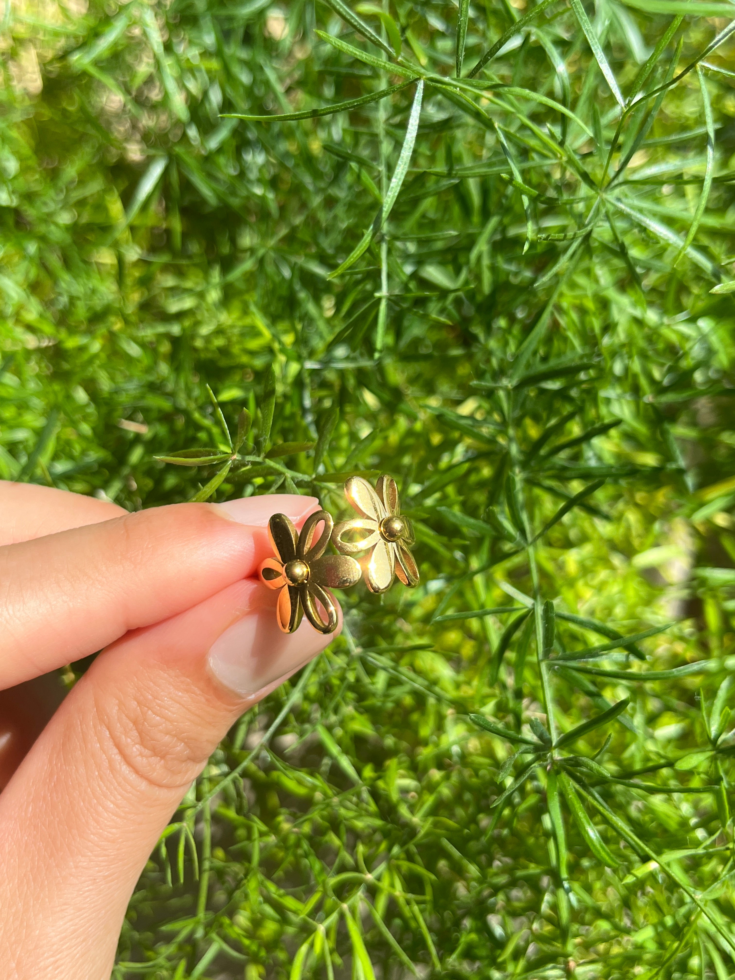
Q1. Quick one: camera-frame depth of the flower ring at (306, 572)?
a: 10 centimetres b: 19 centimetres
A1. a

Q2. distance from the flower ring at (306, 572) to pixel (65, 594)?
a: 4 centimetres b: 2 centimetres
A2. a

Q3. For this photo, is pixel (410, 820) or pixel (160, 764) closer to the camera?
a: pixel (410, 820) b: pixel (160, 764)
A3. b

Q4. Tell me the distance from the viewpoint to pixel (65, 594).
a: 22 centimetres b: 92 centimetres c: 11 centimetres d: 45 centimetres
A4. c

